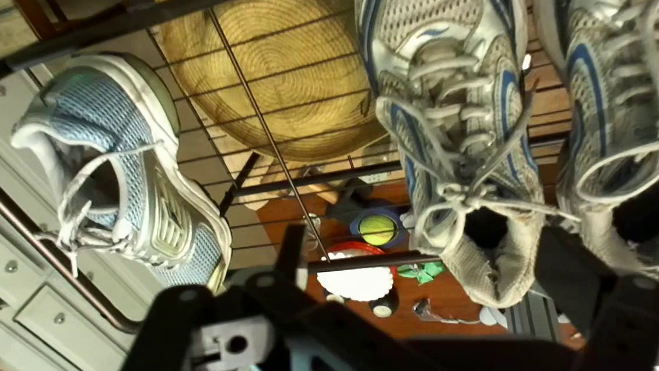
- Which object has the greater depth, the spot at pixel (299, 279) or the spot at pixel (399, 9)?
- the spot at pixel (399, 9)
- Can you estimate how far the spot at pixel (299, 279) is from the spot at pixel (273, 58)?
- approx. 30.8 cm
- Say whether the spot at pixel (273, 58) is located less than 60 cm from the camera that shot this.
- yes
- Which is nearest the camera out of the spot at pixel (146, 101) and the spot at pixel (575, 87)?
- the spot at pixel (575, 87)
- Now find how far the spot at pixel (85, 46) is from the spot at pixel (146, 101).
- approx. 6.9 cm
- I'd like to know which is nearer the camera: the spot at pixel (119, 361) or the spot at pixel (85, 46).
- the spot at pixel (85, 46)
